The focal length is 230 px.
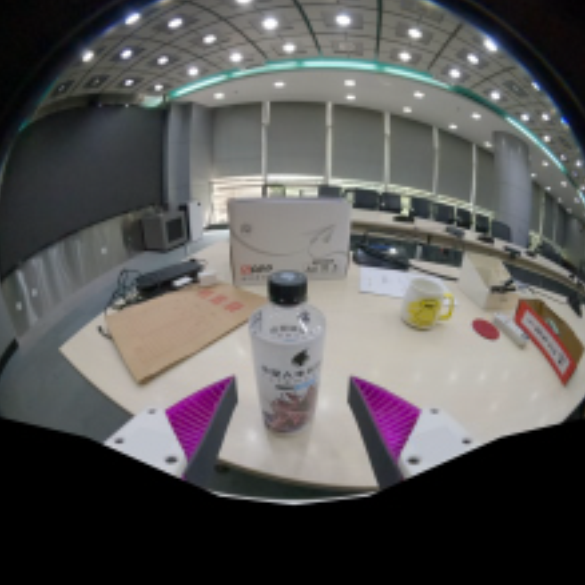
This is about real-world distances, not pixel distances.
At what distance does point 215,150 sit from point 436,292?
18.353 ft

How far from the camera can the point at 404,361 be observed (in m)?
0.354

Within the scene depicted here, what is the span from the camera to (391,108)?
3.477m

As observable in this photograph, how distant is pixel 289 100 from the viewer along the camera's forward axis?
383.0 cm

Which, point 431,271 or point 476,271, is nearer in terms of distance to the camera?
point 476,271

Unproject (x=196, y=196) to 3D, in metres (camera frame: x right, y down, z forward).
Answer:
(-2.006, -1.998, 4.274)

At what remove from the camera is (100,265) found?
2.563 m

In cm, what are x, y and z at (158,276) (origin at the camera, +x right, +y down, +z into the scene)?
(-37.1, -4.4, 57.2)

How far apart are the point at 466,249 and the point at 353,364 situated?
1994mm

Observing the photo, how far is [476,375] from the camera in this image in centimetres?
29.8

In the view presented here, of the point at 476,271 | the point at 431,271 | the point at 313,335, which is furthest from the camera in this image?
the point at 431,271

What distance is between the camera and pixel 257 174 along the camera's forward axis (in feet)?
15.467

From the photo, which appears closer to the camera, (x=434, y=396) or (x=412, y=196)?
(x=434, y=396)

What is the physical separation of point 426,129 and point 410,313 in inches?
240.41

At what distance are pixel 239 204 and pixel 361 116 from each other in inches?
213.13

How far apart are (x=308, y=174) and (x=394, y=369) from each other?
202.24 inches

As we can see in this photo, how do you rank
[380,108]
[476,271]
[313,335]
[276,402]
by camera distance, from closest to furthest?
[313,335] < [276,402] < [476,271] < [380,108]

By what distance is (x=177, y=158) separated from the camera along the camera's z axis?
11.809 feet

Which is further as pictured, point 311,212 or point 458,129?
point 458,129

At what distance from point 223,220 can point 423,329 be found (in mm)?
5453

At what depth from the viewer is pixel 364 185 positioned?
4.718 m

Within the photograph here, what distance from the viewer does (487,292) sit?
1.588 feet

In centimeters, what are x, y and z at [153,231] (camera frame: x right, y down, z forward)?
(-235.6, -103.9, 334.9)
